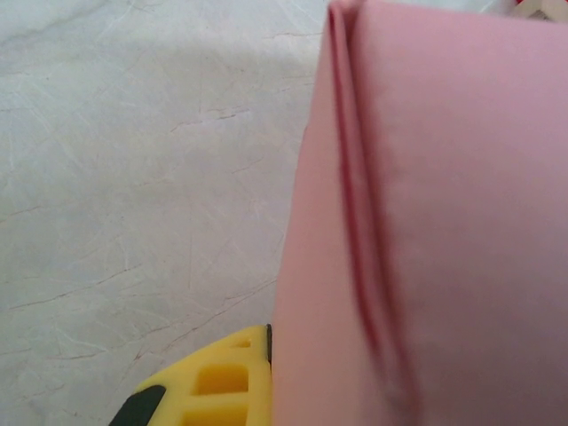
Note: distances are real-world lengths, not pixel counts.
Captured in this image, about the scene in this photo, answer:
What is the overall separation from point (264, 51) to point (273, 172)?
0.069m

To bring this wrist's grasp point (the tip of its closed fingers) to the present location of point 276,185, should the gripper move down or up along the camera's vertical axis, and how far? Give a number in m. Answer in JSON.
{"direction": "up", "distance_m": 0.049}

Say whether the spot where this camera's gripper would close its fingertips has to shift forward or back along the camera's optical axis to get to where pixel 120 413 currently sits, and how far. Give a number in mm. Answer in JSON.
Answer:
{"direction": "back", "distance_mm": 38}

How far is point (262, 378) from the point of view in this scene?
0.211 feet

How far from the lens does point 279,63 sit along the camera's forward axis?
186 millimetres

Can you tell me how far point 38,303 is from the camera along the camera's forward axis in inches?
4.85

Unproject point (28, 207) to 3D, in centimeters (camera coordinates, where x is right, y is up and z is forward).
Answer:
(-9.4, 0.3, 13.0)

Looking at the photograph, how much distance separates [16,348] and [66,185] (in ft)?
0.197

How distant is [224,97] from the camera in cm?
16.9

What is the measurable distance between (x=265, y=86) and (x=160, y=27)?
5.7cm

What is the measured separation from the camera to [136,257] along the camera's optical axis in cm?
13.8

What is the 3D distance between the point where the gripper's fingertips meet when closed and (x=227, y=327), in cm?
5.6

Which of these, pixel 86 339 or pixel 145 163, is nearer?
pixel 86 339

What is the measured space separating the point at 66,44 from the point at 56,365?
0.427 feet

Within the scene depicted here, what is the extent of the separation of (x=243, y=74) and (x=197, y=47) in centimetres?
2.6

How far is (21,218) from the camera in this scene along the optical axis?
0.128 m

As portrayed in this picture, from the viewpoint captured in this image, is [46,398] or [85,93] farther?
[85,93]

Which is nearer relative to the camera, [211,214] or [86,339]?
[86,339]

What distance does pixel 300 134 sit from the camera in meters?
0.179

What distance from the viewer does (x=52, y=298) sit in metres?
0.125

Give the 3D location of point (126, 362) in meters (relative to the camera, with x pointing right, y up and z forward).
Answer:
(-0.056, -0.055, 0.128)

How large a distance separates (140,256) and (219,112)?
0.250 feet

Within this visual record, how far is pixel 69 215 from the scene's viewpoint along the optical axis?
0.134 metres

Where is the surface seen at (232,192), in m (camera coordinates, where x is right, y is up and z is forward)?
(-0.021, 0.010, 0.159)

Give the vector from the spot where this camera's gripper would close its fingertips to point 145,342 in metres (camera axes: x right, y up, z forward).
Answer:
(-0.051, -0.014, 0.039)
